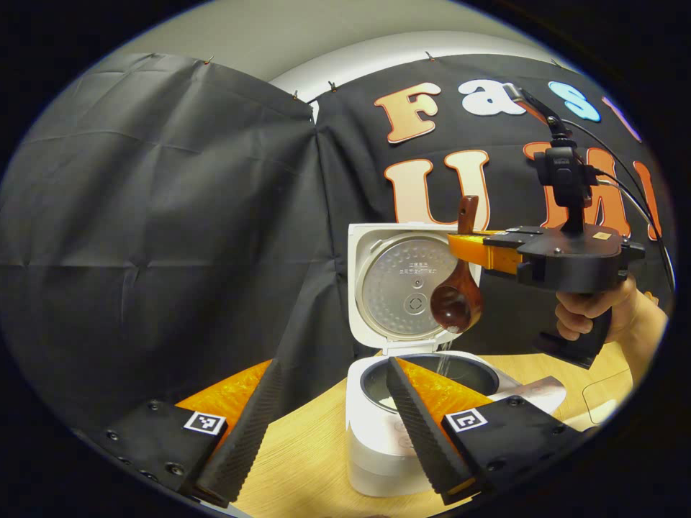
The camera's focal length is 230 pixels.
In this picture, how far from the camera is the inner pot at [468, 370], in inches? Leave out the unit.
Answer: 11.9
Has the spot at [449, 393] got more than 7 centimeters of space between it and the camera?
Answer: yes
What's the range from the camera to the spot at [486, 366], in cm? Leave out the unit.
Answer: 27.3
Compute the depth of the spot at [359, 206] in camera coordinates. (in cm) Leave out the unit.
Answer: 85.9
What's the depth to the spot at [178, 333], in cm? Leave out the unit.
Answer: 44.1
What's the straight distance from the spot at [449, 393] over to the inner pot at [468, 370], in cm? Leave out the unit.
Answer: 29.1
